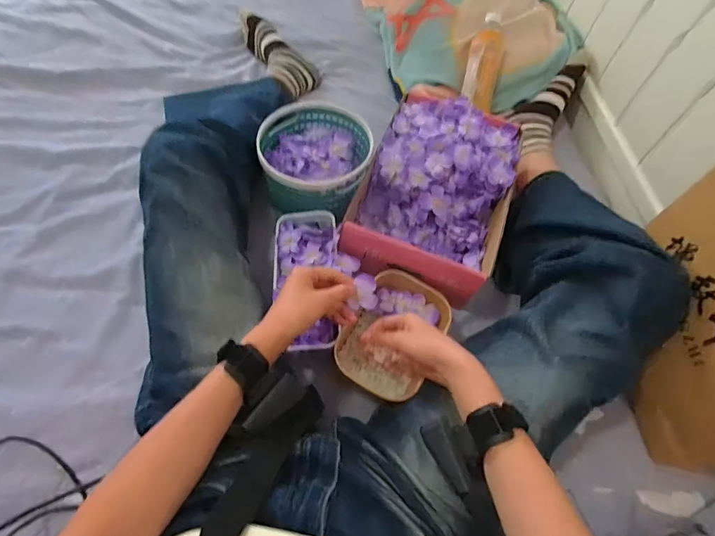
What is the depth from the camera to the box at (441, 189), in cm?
65.8
